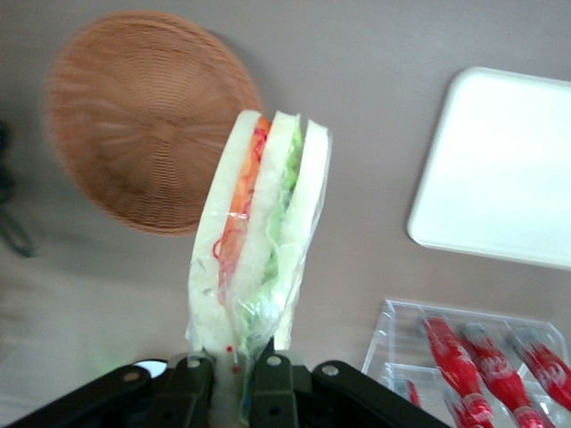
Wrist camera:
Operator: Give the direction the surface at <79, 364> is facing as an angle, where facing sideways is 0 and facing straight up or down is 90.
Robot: 90°.
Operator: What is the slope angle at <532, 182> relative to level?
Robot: 0°.
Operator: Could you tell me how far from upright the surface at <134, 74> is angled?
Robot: 81°.
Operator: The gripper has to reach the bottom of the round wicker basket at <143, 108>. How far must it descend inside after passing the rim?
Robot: 4.9 centimeters.
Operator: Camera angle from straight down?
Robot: 22°.
